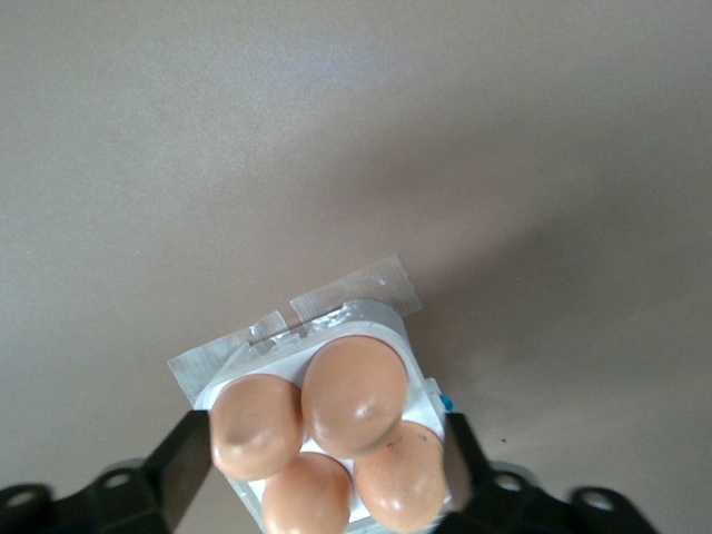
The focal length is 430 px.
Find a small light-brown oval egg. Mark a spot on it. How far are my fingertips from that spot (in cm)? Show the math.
Where the fingertips would meet: pixel (330, 425), depth ~ 16.4 cm
Small light-brown oval egg: pixel (307, 495), depth ~ 16.6 cm
Forward = object depth - fingertip depth = 16.6 - 16.4 = 0.2 cm
Right of the fingertips ~ -0.9 cm
Down from the fingertips ~ 2.8 cm
Distance = sqrt(forward**2 + right**2 + down**2) = sqrt(0.2**2 + (-0.9)**2 + 2.8**2) = 2.9 cm
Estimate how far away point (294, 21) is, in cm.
17.3
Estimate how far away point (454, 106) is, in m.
0.180
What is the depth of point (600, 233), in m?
0.192
